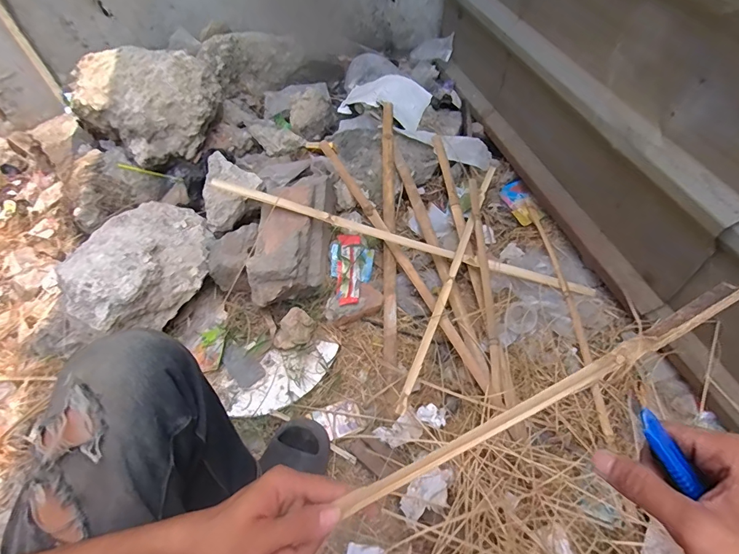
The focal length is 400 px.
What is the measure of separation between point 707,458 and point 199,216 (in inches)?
39.83

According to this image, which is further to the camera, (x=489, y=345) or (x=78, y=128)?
(x=78, y=128)

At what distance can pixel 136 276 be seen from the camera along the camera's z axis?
30.27 inches

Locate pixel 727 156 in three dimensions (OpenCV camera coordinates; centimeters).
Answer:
(55.4, -18.6, 61.6)

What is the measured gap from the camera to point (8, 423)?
2.558 ft

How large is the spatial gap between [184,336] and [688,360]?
1.053 meters

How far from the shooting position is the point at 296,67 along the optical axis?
1.376 metres

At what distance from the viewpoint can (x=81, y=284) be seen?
2.426 ft

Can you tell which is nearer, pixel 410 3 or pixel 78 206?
pixel 78 206

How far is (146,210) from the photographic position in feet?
3.086

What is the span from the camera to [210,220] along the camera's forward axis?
974 mm

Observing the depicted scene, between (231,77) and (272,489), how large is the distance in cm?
134.5

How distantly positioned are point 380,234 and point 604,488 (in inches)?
26.10

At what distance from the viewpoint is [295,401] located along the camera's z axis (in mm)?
827

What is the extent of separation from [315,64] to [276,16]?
7.17 inches

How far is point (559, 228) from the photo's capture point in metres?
1.026

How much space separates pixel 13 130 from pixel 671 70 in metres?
1.754

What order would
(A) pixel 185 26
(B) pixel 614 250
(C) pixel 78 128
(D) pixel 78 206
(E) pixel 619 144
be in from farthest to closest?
(A) pixel 185 26 > (C) pixel 78 128 > (D) pixel 78 206 > (B) pixel 614 250 > (E) pixel 619 144

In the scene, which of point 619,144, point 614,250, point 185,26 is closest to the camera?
point 619,144

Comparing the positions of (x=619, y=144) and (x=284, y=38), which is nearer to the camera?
(x=619, y=144)

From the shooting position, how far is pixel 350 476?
2.469 ft

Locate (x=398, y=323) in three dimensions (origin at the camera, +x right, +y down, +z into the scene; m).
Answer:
(0.065, 0.106, 0.911)

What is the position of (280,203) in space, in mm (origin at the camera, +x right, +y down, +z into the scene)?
(-192, -159, 861)
